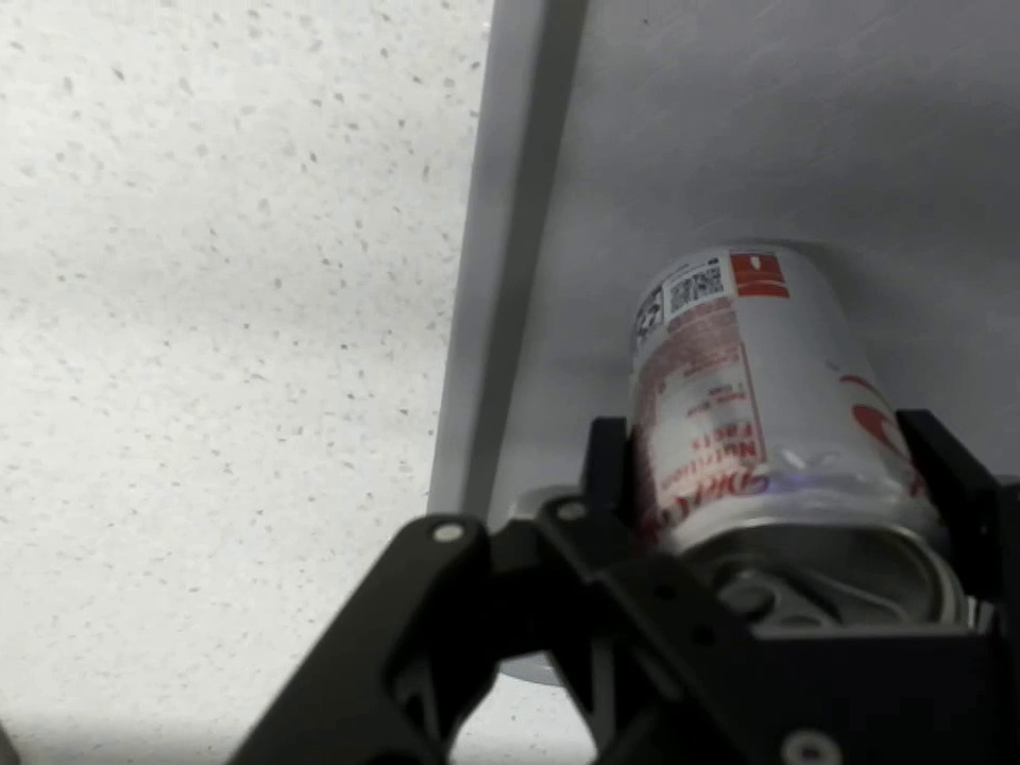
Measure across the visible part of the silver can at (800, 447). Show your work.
Physical size: about 5.4 cm
Endpoints: (637, 519), (891, 408)
Size in the image = sqrt((891 - 637)^2 + (519 - 408)^2) = 277 px
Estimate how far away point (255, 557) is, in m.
0.296
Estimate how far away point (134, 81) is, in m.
0.198
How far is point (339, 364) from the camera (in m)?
0.247
